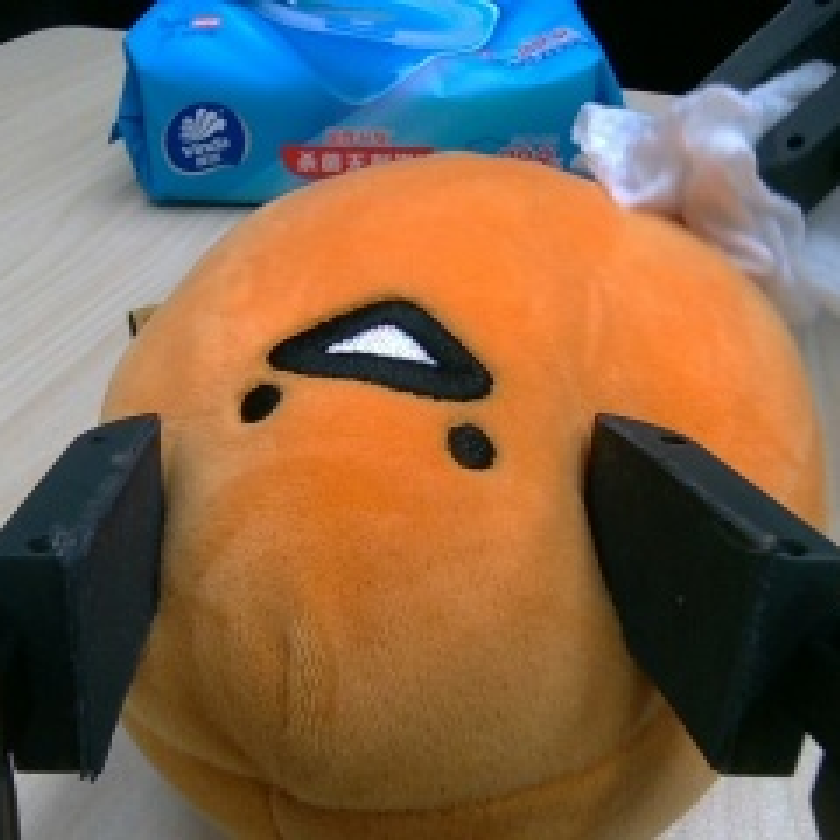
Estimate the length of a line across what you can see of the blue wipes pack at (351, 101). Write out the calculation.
True size ≈ 19.6 cm
Edges: (124, 101), (621, 101)
Apparent size = 621 − 124 = 497 px
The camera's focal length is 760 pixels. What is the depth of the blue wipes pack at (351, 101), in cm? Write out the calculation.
Depth = focal length × true size ÷ apparent size = 760 × 19.6 ÷ 497 = 30.0 cm
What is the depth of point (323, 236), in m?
0.102
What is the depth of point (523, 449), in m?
0.086
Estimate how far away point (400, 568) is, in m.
0.078
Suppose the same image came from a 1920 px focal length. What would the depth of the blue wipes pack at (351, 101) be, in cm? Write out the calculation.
Depth = focal length × true size ÷ apparent size = 1920 × 19.6 ÷ 497 = 75.7 cm
